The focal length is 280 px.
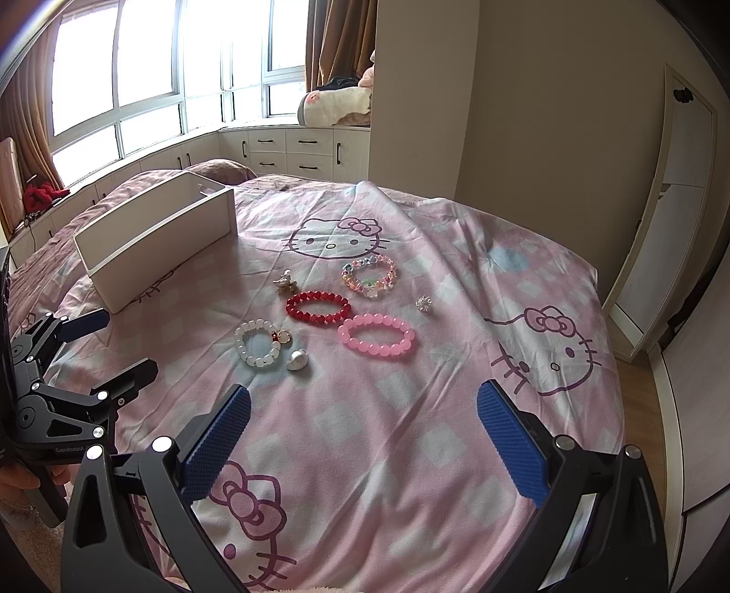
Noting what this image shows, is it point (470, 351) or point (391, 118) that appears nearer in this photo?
point (470, 351)

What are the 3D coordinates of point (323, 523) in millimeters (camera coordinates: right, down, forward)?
(-33, 174, 171)

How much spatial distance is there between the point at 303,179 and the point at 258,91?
87.69 inches

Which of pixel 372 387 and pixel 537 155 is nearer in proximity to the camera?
pixel 372 387

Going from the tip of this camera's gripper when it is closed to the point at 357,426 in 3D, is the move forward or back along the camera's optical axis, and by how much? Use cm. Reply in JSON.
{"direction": "forward", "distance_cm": 10.5}

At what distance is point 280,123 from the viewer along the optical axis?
4.874 feet

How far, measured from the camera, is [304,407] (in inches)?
9.87

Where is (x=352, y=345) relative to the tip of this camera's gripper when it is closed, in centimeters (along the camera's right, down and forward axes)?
(-1.4, 1.0, 17.7)

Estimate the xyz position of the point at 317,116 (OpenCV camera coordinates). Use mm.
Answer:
(-265, -1053, 1308)

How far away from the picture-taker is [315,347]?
0.306m

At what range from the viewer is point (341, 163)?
1475mm

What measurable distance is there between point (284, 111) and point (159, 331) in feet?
8.247

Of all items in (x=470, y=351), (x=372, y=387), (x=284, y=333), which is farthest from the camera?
(x=284, y=333)

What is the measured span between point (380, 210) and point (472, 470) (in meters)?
0.448

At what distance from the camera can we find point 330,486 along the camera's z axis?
0.194m

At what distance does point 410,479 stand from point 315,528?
0.089 meters

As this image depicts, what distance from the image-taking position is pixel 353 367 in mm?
284

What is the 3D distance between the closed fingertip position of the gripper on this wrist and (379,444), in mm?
125

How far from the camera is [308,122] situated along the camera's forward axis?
53.31 inches

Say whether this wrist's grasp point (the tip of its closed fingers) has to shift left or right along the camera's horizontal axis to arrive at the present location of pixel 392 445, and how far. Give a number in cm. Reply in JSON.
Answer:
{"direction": "right", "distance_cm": 2.3}

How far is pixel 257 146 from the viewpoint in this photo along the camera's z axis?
162.3 centimetres

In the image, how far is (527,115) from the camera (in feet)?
2.417

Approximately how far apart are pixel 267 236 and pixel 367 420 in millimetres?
374

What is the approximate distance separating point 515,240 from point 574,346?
27.7cm

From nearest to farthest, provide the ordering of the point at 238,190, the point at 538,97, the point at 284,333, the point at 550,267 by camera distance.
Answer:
the point at 284,333 < the point at 550,267 < the point at 238,190 < the point at 538,97

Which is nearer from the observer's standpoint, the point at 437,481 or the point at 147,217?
the point at 437,481

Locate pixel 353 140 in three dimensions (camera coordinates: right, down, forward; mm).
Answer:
(-63, -891, 1354)
